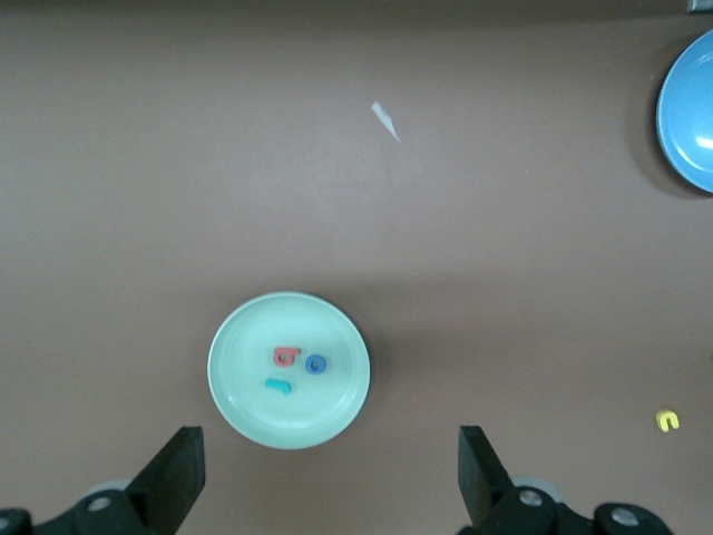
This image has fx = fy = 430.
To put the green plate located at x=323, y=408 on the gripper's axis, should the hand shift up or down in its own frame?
down
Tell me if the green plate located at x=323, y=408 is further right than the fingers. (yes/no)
no
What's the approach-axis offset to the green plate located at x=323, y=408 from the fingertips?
37.5 cm
